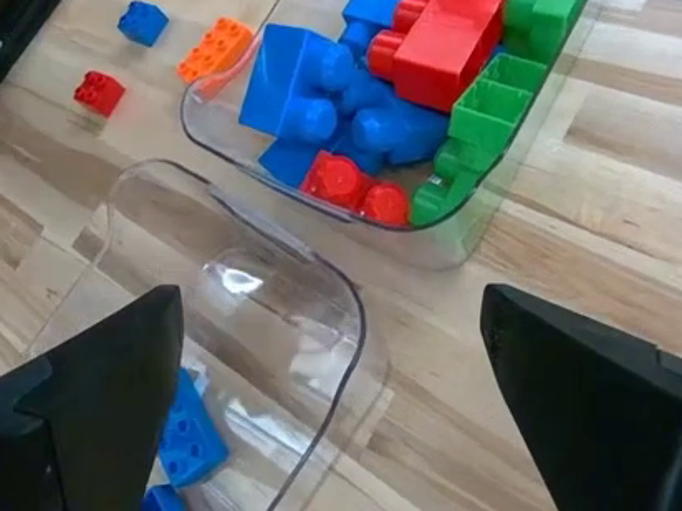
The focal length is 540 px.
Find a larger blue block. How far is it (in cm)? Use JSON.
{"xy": [305, 65], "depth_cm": 30.9}
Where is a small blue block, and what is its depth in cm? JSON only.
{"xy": [143, 22], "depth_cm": 48.1}
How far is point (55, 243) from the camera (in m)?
0.449
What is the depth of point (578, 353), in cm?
7.6
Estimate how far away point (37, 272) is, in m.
0.445
